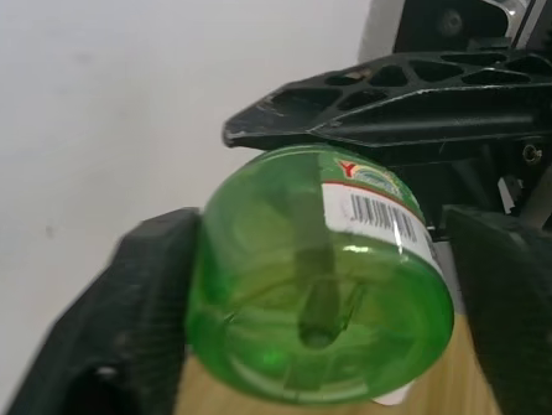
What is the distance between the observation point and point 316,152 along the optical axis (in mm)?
96

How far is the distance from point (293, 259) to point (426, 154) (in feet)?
0.14

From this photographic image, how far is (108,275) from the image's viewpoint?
75 mm

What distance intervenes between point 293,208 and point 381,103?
0.098 feet

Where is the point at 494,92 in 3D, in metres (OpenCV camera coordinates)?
(0.049, -0.026, 0.106)

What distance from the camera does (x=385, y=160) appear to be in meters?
0.10

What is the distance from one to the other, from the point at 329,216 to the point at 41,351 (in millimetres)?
52

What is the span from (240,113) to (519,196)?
74 mm

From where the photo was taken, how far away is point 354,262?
0.280 feet

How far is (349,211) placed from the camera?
0.304ft

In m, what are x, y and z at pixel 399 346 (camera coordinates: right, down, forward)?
(0.023, 0.026, 0.093)

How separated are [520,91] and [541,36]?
0.03 m

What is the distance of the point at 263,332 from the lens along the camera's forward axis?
8.8 cm

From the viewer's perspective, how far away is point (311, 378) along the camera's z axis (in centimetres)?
9.5

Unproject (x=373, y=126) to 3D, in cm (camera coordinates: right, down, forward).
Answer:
(2.0, -1.7, 10.0)

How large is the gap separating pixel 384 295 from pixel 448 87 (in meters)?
0.05

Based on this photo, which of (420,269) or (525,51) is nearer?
(420,269)

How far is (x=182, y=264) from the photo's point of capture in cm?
8.5

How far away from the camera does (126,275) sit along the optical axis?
0.07 m

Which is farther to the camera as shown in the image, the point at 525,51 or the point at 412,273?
the point at 525,51
